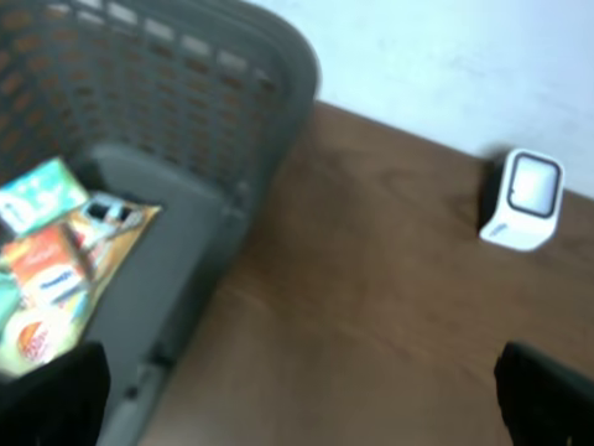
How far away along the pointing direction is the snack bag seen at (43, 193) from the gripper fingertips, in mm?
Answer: Approx. 306 mm.
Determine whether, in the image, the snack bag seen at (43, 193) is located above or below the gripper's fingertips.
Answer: In the image, the snack bag seen at (43, 193) is above the gripper's fingertips.
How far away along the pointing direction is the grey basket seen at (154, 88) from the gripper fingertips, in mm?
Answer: Approx. 356 mm.
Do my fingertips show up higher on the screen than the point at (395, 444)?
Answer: Yes.
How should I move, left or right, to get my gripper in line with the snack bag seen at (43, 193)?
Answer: That's left.
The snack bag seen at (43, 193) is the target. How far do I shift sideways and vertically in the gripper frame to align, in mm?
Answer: The gripper should go 259 mm to the left and 79 mm down.
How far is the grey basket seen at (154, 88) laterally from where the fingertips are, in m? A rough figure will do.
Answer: Should be 0.15 m to the left.
